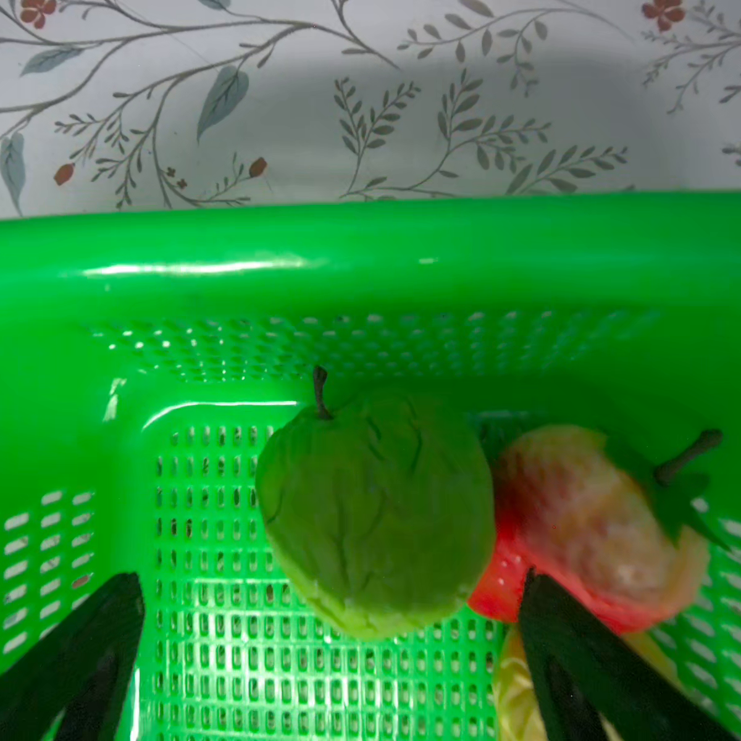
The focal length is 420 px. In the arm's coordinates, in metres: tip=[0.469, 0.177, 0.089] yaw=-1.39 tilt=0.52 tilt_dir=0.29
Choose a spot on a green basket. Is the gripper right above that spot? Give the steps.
Green basket: at (26, 399)
Where the gripper would land: (329, 587)
Gap right in the image: about -0.083 m
Gap up in the image: about 0.042 m
Image right, in the arm's axes = (cos(yaw), sin(yaw)) = (cos(-1.39), sin(-1.39)) = (0.180, -0.984)
Image up, in the arm's axes = (-sin(yaw), cos(yaw)) = (0.984, 0.180)
Move = gap right * image right + gap up * image up = -0.083 * (0.180, -0.984) + 0.042 * (0.984, 0.180) = (0.026, 0.089) m
Target = tip + move = (0.469, 0.177) + (0.026, 0.089) = (0.495, 0.266) m
Distance to move = sqrt(0.026^2 + 0.089^2) = 0.093 m
Lined up (within 0.02 m)? 0.093 >= 0.02, so no
